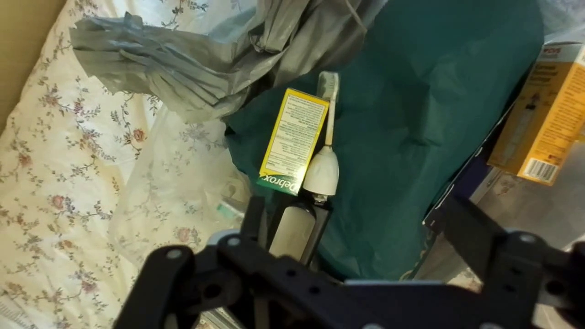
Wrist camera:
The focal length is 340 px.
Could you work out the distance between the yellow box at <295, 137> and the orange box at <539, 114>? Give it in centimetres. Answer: Approximately 23.2 cm.
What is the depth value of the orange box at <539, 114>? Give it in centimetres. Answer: Looks like 31.7 cm.
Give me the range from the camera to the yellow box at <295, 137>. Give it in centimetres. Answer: Roughly 33.0 cm from the viewpoint.
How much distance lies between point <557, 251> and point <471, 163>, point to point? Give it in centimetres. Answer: Looks like 26.3 cm.
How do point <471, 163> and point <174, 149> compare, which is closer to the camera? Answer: The closer one is point <471, 163>.
